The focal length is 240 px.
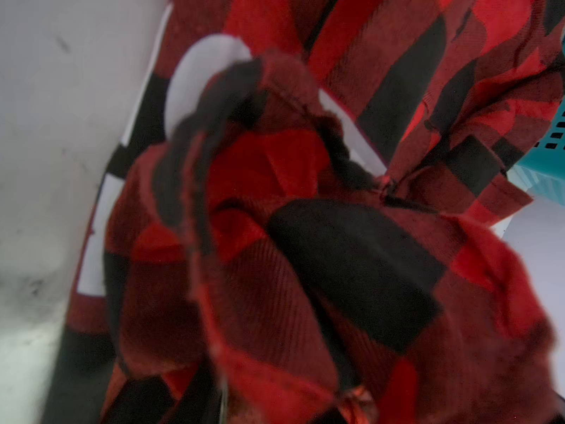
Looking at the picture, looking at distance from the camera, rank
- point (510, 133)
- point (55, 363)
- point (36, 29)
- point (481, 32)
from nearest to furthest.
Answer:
point (36, 29) → point (55, 363) → point (481, 32) → point (510, 133)

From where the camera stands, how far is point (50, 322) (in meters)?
0.070

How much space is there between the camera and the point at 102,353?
3.22 inches

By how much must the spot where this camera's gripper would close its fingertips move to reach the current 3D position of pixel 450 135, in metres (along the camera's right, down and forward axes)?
(0.132, -0.103, 0.093)

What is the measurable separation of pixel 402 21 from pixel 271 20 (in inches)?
1.66

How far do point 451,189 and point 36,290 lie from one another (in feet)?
0.707

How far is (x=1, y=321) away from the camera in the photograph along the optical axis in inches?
2.46

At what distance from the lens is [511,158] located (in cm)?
19.4

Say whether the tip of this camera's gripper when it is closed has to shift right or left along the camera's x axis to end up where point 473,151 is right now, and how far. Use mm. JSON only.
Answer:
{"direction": "right", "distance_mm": 134}

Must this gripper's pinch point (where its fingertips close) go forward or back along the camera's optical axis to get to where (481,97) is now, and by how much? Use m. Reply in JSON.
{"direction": "forward", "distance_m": 0.100}

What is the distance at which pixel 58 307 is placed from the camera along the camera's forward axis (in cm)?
7.0

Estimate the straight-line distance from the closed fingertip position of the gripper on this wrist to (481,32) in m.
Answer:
0.213

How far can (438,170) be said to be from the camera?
6.77 inches

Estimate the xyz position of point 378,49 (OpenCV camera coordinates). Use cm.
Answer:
(3.1, -5.0, 8.0)

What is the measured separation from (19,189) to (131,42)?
47 mm

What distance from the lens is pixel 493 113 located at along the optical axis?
0.623ft

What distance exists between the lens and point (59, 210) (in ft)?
0.204

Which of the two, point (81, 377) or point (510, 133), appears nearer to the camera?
point (81, 377)

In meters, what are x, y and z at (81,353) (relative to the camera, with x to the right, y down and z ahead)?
(-0.071, 0.046, 0.078)

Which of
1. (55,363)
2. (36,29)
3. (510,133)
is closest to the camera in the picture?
(36,29)

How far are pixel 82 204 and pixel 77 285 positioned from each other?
26 mm

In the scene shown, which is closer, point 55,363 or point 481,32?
point 55,363

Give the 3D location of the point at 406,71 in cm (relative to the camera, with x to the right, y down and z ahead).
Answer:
(4.3, -4.6, 8.7)

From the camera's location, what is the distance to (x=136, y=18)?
5.8cm

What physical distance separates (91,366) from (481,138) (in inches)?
10.15

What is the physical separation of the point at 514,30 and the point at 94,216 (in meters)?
0.258

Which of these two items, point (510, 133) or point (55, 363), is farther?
point (510, 133)
